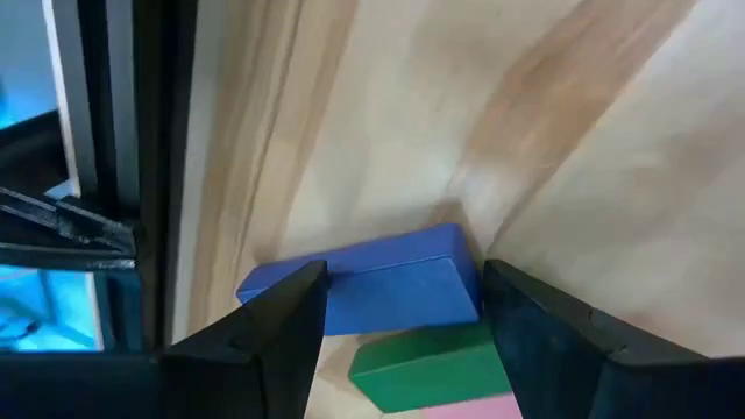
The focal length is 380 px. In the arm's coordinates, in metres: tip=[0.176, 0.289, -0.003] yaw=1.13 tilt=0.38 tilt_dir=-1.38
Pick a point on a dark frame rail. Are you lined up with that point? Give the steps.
Dark frame rail: pixel (153, 175)
Spot straight below the gripper: (409, 278)
Offset right in the picture ≈ -0.084 m
Offset up in the picture ≈ 0.021 m
Picture right, in the arm's axes = (cos(yaw), sin(yaw)) = (cos(1.13), sin(1.13)) = (0.427, 0.904)
Picture up, in the arm's axes = (-sin(yaw), cos(yaw)) = (-0.904, 0.427)
Move = offset right × picture right + offset up × picture up = -0.084 × (0.427, 0.904) + 0.021 × (-0.904, 0.427) = (-0.055, -0.067) m
Goal = tip + move = (0.176, 0.289) + (-0.055, -0.067) = (0.121, 0.222) m
Distance to move = √((-0.055)² + (-0.067)²) = 0.087 m
Lined up (within 0.02 m)? 0.087 ≥ 0.02, so no
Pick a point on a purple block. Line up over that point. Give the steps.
Purple block: pixel (373, 285)
Spot straight below the gripper: (409, 278)
Offset right in the picture ≈ -0.008 m
Offset up in the picture ≈ 0.002 m
Picture right, in the arm's axes = (cos(yaw), sin(yaw)) = (cos(1.13), sin(1.13)) = (0.427, 0.904)
Picture up, in the arm's axes = (-sin(yaw), cos(yaw)) = (-0.904, 0.427)
Move = offset right × picture right + offset up × picture up = -0.008 × (0.427, 0.904) + 0.002 × (-0.904, 0.427) = (-0.005, -0.006) m
Goal = tip + move = (0.176, 0.289) + (-0.005, -0.006) = (0.171, 0.283) m
Distance to move = √((-0.005)² + (-0.006)²) = 0.008 m
Lined up already (within 0.02 m)? 0.008 < 0.02, so yes
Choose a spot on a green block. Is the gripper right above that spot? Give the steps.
Green block: pixel (431, 367)
Spot straight below the gripper: (409, 278)
Offset right in the picture ≈ 0.010 m
Offset up in the picture ≈ -0.024 m
Picture right, in the arm's axes = (cos(yaw), sin(yaw)) = (cos(1.13), sin(1.13)) = (0.427, 0.904)
Picture up, in the arm's axes = (-sin(yaw), cos(yaw)) = (-0.904, 0.427)
Move = offset right × picture right + offset up × picture up = 0.010 × (0.427, 0.904) + (-0.024) × (-0.904, 0.427) = (0.026, -0.001) m
Goal = tip + move = (0.176, 0.289) + (0.026, -0.001) = (0.202, 0.288) m
Distance to move = √(0.026² + (-0.001)²) = 0.026 m
Lined up (within 0.02 m)? 0.026 ≥ 0.02, so no
